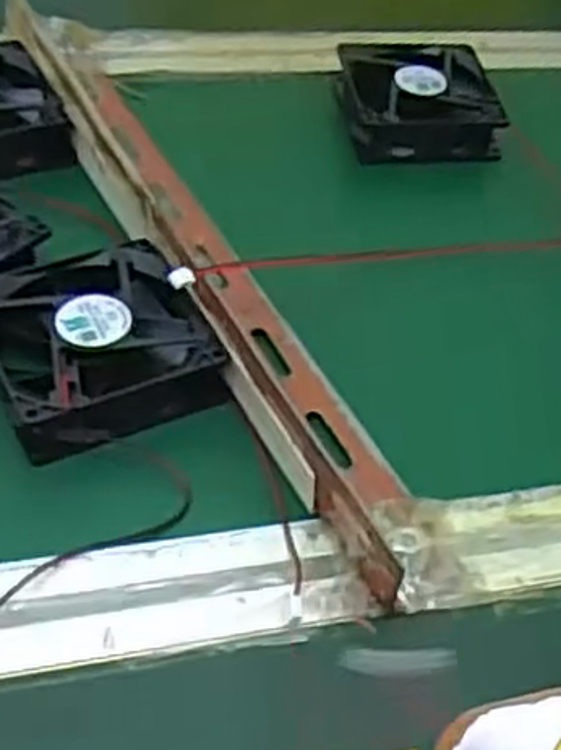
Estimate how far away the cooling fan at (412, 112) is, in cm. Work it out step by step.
Edges: (340, 108), (505, 108)
True size ≈ 9.0 cm
Apparent size = 505 - 340 = 165 px
Focal length ≈ 1030 px
Distance from the camera = focal length · true size / apparent size = 1030 · 9.0 / 165 = 56.2 cm
